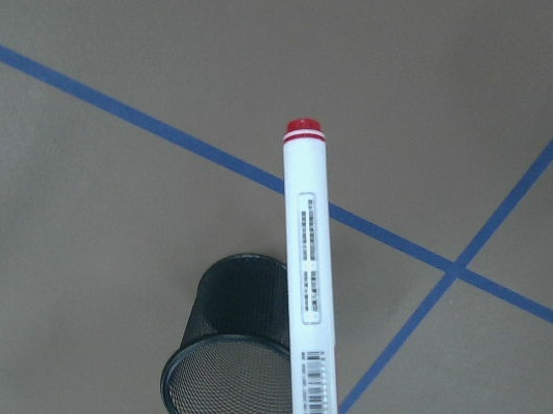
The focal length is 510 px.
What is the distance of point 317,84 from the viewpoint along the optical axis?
0.313 meters

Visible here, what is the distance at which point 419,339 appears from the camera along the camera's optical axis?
1.270ft

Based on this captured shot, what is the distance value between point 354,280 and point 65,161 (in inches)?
8.41

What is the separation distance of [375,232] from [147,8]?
20.2 centimetres

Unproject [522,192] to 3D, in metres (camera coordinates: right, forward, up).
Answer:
(0.167, 0.330, 0.010)

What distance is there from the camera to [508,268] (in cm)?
35.1

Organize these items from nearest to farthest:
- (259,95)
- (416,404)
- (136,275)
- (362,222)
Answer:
(259,95)
(362,222)
(136,275)
(416,404)

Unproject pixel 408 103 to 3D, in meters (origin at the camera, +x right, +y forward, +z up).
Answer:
(0.083, 0.312, 0.065)

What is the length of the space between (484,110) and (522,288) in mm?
141

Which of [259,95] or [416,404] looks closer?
[259,95]

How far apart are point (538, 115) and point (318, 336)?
0.244 metres

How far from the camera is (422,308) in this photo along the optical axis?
1.224 feet

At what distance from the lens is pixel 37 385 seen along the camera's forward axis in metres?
0.446

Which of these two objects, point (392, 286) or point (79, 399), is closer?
point (392, 286)

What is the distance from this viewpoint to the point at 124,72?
32.4cm

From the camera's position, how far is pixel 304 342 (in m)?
0.138

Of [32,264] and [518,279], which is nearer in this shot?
[518,279]

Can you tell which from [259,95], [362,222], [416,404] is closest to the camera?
[259,95]

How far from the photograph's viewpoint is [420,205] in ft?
1.110

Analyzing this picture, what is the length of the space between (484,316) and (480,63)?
0.190m

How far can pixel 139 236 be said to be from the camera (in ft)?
1.206

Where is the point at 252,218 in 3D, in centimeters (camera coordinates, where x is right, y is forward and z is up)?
(-1.6, 35.6, -0.8)

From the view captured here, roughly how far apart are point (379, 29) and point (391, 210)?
0.118 metres
